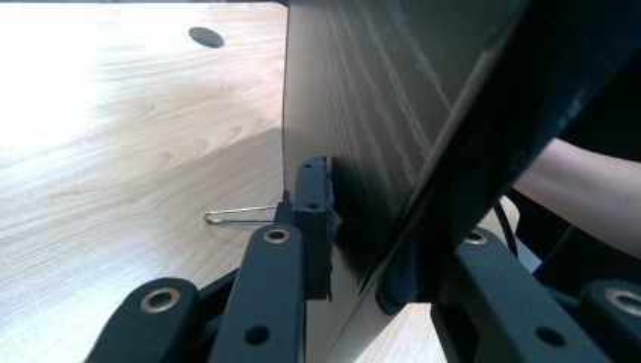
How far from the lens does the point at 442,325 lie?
73mm

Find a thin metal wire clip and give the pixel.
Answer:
(238,217)

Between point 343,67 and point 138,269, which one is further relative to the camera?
point 138,269

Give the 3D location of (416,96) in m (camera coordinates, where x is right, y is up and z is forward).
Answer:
(0.016, 0.014, 0.054)

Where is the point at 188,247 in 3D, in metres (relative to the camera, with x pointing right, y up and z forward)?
(-0.107, -0.053, 0.265)

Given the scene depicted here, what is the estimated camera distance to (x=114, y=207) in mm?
259

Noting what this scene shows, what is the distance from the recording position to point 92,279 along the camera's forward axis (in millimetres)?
222

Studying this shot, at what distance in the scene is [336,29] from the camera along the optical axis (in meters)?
0.126

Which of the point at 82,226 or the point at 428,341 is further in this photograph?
the point at 428,341

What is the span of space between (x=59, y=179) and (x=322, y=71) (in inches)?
9.06

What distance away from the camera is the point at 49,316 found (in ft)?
0.657

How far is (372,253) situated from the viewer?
0.069 meters

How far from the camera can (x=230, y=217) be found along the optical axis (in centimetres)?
30.0

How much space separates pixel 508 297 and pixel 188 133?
1.105 feet

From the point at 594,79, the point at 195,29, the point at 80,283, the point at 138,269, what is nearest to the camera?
the point at 594,79

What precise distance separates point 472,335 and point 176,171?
0.292 meters

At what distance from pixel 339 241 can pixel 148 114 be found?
30.9 centimetres

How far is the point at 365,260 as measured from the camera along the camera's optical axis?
0.243 ft
